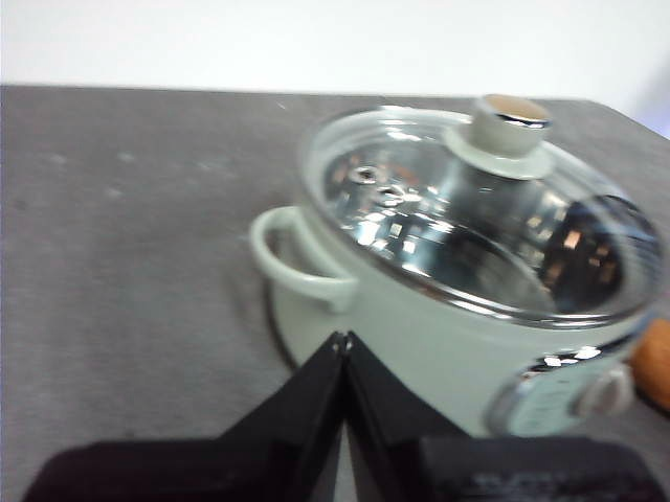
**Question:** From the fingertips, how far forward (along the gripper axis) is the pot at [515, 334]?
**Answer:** about 0.083 metres

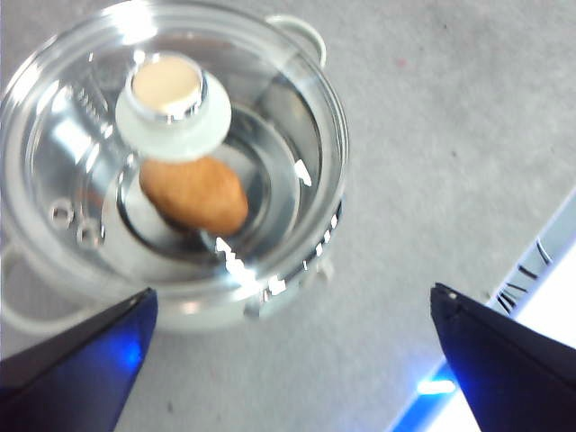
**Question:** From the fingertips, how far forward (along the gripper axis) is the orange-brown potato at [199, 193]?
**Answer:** about 0.181 metres

